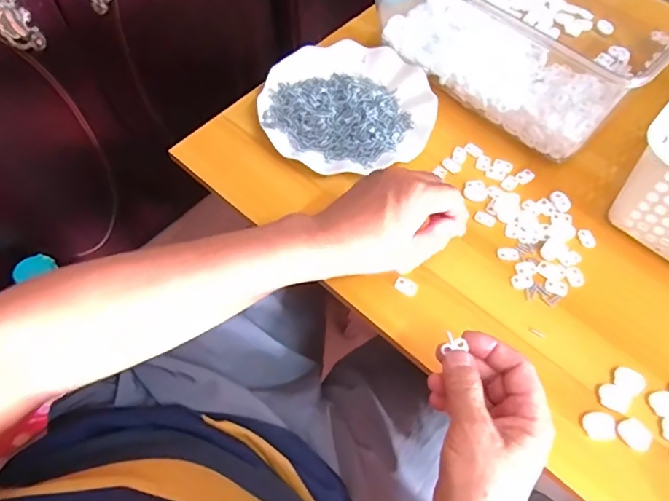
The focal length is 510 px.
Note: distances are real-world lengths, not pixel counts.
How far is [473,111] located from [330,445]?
14.76 inches

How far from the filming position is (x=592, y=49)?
2.015 ft

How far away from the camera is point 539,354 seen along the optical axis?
0.430 metres

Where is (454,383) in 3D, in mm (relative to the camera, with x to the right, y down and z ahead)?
(82, 91, 348)

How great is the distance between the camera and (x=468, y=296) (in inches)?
18.02

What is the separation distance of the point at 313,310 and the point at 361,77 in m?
0.284

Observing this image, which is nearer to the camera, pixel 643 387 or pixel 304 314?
pixel 643 387

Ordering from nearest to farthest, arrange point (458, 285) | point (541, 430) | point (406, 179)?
point (541, 430) < point (406, 179) < point (458, 285)

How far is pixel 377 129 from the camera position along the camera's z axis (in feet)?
1.719

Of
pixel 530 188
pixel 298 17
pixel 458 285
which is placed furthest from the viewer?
pixel 298 17

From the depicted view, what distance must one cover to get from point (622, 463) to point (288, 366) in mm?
309

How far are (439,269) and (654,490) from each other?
9.14 inches

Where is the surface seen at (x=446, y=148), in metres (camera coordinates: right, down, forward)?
(0.118, -0.108, 0.536)

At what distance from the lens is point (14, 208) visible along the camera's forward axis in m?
0.774

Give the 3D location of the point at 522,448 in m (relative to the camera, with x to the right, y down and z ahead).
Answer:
(0.119, 0.125, 0.323)

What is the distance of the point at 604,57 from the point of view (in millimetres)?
607

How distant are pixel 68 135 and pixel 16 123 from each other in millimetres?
75

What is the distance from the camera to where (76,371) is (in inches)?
12.97

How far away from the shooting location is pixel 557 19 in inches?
25.02

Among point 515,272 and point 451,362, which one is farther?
point 515,272

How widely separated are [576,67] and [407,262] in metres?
0.368

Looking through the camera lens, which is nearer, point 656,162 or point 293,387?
point 656,162

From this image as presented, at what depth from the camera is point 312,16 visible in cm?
92.8
